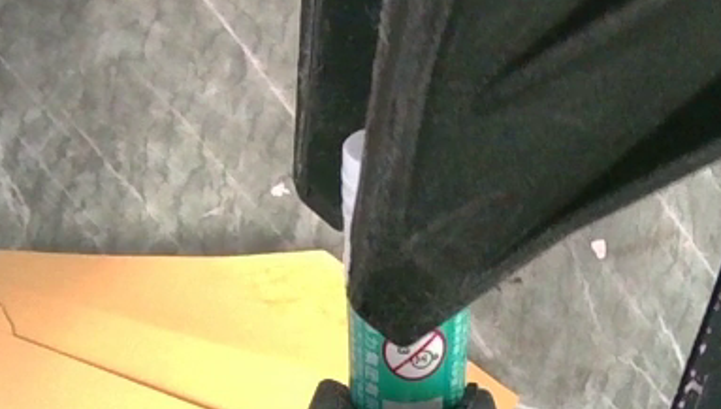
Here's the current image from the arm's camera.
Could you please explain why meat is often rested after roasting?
Resting lets the juices settle back through the meat, so less is lost when it is carved.
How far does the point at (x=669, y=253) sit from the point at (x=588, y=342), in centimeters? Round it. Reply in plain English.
~7 cm
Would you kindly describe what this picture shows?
A green tube with a white top and printed labelling is partly hidden behind a large black object, with a yellow-orange sheet resembling paper or an envelope nearby on a grey surface.
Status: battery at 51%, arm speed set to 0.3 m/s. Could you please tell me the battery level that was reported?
51%
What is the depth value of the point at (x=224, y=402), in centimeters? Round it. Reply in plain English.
Estimated at 33 cm.
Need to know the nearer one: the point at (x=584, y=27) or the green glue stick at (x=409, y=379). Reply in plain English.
I'd say the point at (x=584, y=27).
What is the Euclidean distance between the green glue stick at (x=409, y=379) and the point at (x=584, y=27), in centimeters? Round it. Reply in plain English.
approx 6 cm
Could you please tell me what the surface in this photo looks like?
It is a grey, marble-patterned surface with pale streaks running across it.
